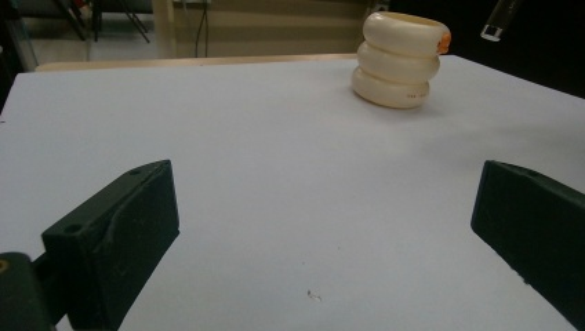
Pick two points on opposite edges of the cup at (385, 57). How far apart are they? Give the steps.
Real size ≈ 9.9 cm
Opposite edges: (357, 51), (438, 69)
Apparent size = sqrt((438 - 357)^2 + (69 - 51)^2) = 83 px
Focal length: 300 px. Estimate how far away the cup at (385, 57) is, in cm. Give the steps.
Distance = focal length * real size / apparent size = 300 * 9.9 / 83 = 35.8 cm
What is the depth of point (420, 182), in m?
0.25
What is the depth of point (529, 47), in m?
0.69
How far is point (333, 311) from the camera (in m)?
0.15
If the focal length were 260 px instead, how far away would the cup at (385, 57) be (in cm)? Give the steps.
Distance = focal length * real size / apparent size = 260 * 9.9 / 83 = 31.0 cm
